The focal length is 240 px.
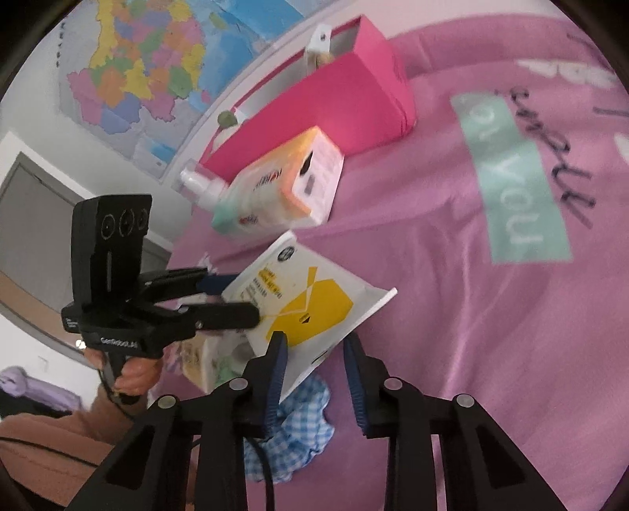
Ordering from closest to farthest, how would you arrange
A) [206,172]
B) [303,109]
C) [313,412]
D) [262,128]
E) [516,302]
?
[516,302] < [313,412] < [303,109] < [262,128] < [206,172]

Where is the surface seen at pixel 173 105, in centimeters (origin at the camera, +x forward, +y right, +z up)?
(38.2, -33.1, 39.7)

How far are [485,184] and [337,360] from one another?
0.133m

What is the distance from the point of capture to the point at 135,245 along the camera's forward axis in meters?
0.167

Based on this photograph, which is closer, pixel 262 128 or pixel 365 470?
pixel 365 470

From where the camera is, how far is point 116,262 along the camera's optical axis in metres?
0.143

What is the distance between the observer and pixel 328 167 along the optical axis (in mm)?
196

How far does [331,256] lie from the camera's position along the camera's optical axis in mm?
169

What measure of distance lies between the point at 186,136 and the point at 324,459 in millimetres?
688

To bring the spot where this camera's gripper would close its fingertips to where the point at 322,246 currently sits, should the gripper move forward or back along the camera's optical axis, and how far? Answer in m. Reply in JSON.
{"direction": "forward", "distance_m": 0.050}

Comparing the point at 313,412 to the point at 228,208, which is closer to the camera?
the point at 313,412

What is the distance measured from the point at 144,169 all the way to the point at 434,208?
93.8cm

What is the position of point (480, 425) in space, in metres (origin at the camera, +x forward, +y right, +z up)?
(0.051, 0.051, -0.046)

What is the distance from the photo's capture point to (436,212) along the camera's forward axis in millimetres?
127

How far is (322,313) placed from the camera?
124 millimetres

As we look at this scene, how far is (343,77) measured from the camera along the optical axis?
0.439ft

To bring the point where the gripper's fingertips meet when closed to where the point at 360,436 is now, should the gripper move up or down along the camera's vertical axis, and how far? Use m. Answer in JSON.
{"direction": "down", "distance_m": 0.041}

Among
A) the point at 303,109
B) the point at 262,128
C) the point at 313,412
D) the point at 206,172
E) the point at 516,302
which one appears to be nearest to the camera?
the point at 516,302

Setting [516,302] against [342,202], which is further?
[342,202]

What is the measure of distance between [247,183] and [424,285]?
16.7cm

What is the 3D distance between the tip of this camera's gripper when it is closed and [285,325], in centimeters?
2.1

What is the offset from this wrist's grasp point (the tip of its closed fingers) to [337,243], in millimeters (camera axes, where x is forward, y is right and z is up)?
(42, 14, 61)

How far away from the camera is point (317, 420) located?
107mm

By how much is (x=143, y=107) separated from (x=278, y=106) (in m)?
0.538

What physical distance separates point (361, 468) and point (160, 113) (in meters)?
0.716

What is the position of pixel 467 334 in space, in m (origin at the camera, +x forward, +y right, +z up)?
(0.089, 0.066, -0.025)

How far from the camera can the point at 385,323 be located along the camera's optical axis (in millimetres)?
120
